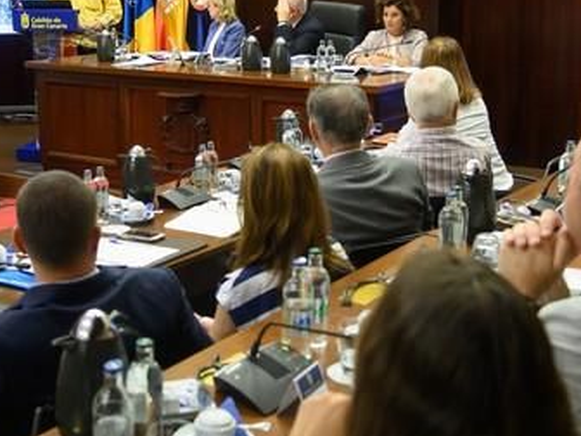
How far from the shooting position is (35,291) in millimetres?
2377

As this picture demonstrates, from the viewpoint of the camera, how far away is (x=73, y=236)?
94.6 inches

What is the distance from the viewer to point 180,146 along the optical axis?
7.47m

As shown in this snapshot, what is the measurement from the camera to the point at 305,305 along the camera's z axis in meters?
2.76

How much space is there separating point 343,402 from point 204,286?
2.53 meters

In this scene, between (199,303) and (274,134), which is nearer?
(199,303)

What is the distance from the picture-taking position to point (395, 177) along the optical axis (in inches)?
148

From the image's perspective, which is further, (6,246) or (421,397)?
(6,246)

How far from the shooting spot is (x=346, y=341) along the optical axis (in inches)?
102

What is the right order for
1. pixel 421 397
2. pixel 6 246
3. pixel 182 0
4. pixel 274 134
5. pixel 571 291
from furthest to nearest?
1. pixel 182 0
2. pixel 274 134
3. pixel 6 246
4. pixel 571 291
5. pixel 421 397

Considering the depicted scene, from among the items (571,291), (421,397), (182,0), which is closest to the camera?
(421,397)

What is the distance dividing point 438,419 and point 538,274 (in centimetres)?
125

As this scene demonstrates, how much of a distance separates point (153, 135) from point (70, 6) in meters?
1.70

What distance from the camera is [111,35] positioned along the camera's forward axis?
8.03 metres

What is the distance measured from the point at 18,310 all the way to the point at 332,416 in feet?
3.53

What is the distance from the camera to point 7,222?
23.4 feet

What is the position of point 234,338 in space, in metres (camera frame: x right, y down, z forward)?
(-0.14, 0.29, 2.69)

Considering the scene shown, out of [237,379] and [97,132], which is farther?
[97,132]

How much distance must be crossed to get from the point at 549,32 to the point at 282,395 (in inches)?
268

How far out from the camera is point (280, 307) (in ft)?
9.69

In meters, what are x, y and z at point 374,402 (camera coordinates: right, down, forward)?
(0.09, 0.20, 1.24)

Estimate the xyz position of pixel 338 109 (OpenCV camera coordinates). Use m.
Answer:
(0.16, -0.36, 3.63)

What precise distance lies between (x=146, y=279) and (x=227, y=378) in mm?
368
